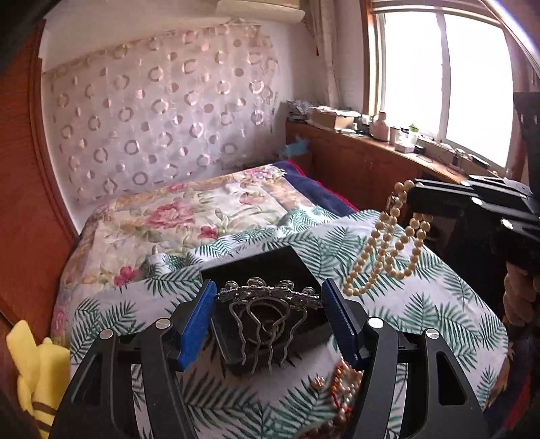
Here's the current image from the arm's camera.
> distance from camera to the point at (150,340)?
Around 0.06 m
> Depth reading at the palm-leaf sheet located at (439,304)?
Around 0.24 m
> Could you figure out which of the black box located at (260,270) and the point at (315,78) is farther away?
The point at (315,78)
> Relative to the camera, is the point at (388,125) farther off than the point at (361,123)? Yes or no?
No
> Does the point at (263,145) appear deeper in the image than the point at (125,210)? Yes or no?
Yes
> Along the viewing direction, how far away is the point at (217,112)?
Around 1.69 m
